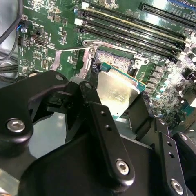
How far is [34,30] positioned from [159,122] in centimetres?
20.9

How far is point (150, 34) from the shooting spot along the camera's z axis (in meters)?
0.219

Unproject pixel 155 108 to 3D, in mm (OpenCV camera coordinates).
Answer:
(108, 20, 296)

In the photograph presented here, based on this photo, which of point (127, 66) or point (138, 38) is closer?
point (138, 38)

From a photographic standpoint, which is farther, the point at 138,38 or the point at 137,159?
the point at 138,38

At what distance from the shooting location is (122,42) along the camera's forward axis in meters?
0.228

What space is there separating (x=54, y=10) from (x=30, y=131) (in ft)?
0.648

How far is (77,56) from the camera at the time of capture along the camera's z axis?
0.813ft

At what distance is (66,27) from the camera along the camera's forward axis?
224 millimetres

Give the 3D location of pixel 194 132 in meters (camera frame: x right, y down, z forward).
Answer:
(0.161, 0.057, 0.260)

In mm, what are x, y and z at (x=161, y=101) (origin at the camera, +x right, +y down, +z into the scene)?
(115, 7, 286)

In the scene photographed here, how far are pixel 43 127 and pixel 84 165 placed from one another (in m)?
0.197

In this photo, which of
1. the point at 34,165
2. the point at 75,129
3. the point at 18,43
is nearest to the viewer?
the point at 34,165

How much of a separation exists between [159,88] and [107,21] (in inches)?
5.35

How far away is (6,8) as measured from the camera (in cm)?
22.8

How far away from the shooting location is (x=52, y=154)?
0.214ft

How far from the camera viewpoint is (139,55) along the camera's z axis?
0.782 feet

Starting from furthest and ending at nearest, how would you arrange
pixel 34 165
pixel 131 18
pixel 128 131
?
pixel 128 131 → pixel 131 18 → pixel 34 165

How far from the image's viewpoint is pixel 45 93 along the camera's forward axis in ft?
0.301

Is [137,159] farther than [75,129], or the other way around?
[75,129]

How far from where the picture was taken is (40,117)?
4.23 inches

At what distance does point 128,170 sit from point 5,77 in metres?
0.301

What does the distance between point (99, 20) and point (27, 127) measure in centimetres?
18.7
